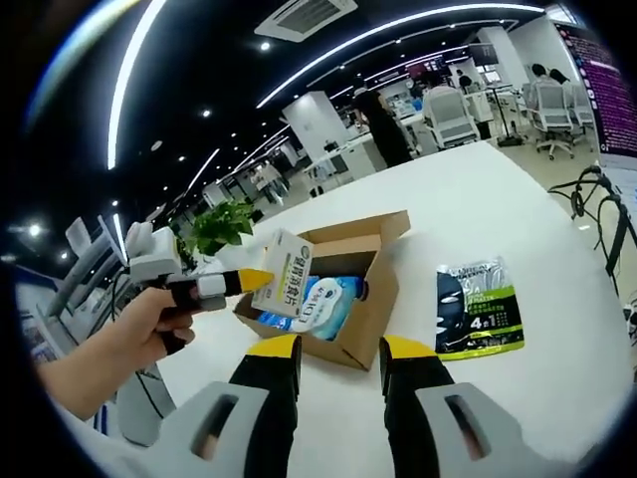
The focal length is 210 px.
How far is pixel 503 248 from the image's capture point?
10.66 inches

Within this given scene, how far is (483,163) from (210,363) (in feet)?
3.288

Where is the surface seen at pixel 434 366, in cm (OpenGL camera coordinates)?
(4.0, -5.0, -6.8)

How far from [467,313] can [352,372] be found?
0.177m

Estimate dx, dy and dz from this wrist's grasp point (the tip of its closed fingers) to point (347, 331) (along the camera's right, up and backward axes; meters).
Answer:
(0.003, -0.043, -0.094)

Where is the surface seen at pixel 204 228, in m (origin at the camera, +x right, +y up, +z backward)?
(-0.560, 0.065, -0.770)

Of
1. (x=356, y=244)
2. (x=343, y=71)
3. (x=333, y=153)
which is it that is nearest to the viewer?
(x=356, y=244)

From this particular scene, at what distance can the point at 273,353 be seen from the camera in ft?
0.280

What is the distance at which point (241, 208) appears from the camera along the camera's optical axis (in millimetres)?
888

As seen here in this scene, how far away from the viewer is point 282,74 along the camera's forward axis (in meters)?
2.924

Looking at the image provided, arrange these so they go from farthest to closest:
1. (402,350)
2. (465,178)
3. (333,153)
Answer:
(333,153)
(465,178)
(402,350)

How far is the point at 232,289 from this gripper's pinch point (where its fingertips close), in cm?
14.9

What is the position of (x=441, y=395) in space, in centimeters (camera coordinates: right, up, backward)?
(3.5, -5.1, -4.9)

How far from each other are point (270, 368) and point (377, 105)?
280.6cm

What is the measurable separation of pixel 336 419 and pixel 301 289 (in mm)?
189

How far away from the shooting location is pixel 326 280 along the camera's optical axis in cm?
36.3

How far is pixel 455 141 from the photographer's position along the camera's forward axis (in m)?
1.771

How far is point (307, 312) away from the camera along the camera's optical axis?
1.043 feet

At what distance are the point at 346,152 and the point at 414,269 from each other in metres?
3.017

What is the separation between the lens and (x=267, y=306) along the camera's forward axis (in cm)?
24.8

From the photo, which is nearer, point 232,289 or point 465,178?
point 232,289

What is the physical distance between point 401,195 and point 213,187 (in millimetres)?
5800

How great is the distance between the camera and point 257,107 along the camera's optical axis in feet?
11.688

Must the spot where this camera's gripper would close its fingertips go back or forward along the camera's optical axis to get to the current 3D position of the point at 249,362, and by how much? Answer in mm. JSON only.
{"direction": "back", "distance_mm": 53}

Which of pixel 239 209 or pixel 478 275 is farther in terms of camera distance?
pixel 239 209

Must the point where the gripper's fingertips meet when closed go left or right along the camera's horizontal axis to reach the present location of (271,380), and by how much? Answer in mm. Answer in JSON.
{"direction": "left", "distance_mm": 36}

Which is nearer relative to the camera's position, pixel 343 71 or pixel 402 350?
pixel 402 350
